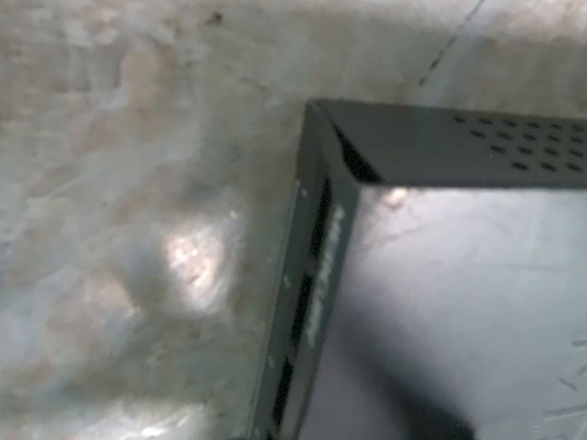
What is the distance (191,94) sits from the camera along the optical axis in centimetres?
7.9

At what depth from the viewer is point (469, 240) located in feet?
0.244

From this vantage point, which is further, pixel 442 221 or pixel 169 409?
pixel 169 409

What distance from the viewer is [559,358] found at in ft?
0.302

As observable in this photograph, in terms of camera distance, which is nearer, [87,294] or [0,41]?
[0,41]

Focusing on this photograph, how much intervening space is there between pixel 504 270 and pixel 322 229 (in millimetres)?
25

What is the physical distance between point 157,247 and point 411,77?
0.045 metres

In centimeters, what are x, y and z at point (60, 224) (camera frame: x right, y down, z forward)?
(-3.1, 0.0, 8.4)

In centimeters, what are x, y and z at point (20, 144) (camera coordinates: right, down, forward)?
(-3.3, -0.9, 7.6)

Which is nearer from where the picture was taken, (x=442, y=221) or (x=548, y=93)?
(x=442, y=221)

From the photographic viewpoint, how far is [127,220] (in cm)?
8.6

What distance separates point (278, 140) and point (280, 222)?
0.043 ft

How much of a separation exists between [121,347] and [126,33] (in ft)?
0.152

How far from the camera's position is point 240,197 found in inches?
3.54

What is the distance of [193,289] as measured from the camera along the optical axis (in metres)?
0.096

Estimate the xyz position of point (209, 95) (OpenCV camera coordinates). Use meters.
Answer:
(-0.011, -0.016, 0.080)

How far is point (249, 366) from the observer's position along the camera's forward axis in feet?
0.353

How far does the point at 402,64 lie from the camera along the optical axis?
8.7 cm

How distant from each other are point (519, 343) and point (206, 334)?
4.9 centimetres

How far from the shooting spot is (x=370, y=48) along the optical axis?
8.4 centimetres

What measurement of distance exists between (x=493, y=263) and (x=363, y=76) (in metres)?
0.031
